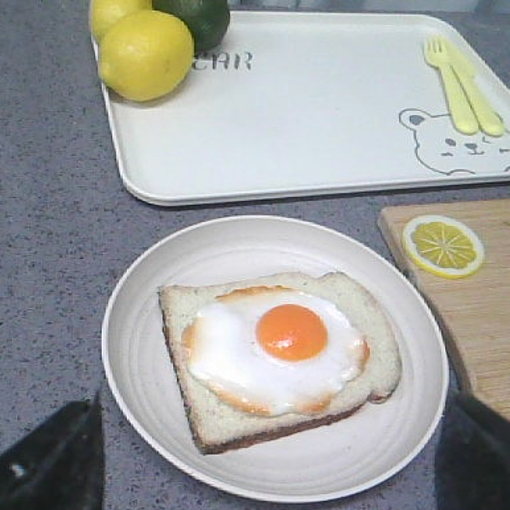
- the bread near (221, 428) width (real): 13.5cm
